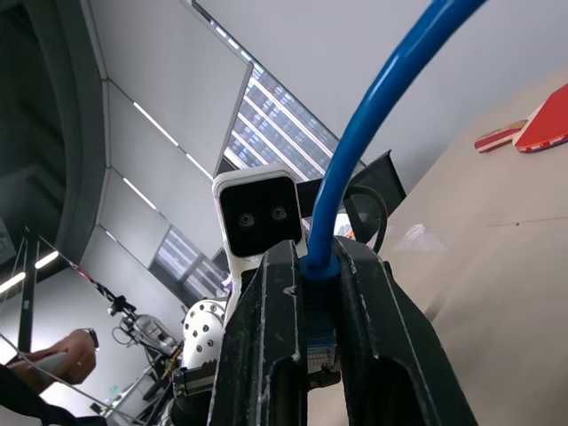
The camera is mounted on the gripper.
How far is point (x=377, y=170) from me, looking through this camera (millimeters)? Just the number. 1053
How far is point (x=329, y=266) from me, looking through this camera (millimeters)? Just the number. 79
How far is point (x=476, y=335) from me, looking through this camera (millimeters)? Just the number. 274
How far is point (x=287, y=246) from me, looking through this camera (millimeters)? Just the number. 85
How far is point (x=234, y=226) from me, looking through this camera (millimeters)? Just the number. 196
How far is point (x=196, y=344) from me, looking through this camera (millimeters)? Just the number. 275
